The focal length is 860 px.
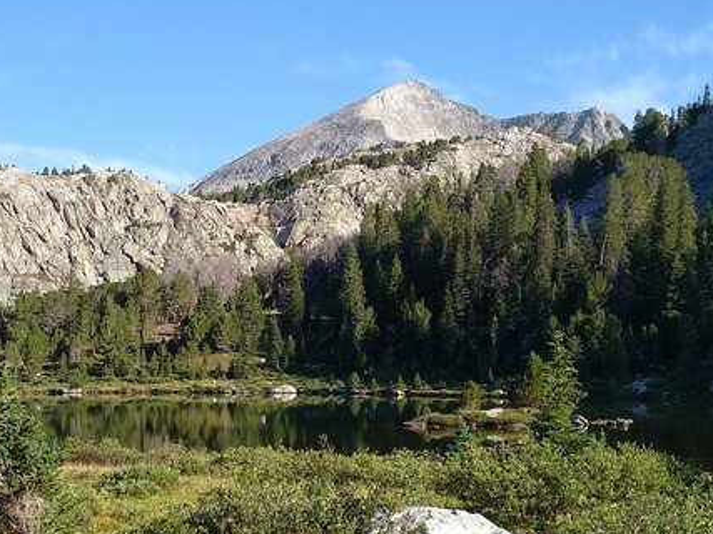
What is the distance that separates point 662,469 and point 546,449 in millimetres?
5020

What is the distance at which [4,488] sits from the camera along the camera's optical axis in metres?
18.3

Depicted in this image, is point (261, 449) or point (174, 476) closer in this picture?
point (174, 476)

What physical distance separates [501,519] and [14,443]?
1581cm

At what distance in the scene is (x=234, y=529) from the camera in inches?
765

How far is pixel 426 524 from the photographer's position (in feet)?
73.1

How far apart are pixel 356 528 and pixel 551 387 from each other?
99.3ft

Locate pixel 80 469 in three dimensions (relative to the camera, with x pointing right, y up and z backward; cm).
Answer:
(-1297, -956, -3911)

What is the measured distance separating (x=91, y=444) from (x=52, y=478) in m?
30.5

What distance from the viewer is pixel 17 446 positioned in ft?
63.7

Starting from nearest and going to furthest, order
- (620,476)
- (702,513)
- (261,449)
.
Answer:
(702,513) → (620,476) → (261,449)

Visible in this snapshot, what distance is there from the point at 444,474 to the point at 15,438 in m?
17.2

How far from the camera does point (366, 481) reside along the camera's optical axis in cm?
2966

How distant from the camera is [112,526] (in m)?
22.8

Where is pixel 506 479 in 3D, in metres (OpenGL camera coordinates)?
(4.77, -6.90, -28.48)

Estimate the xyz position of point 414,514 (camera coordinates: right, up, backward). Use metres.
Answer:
(1.46, -6.45, -22.59)

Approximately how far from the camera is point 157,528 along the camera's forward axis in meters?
21.1

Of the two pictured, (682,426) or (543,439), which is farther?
(682,426)

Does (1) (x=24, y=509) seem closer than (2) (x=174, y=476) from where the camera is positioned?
Yes

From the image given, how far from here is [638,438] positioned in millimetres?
65123

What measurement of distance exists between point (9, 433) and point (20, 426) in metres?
0.41

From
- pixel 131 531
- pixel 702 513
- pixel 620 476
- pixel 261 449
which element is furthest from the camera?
pixel 261 449

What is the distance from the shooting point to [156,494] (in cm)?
2927
